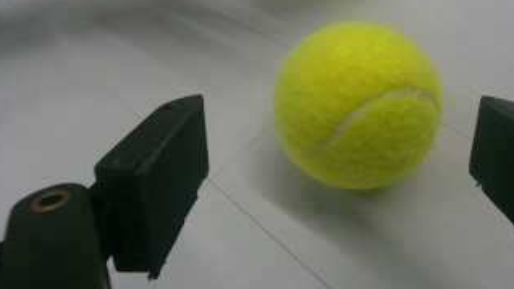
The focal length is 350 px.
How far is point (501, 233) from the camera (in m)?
0.137
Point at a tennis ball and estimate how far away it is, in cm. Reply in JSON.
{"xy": [358, 102], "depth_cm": 11.4}
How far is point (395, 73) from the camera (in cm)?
11.7
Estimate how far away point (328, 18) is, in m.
0.240
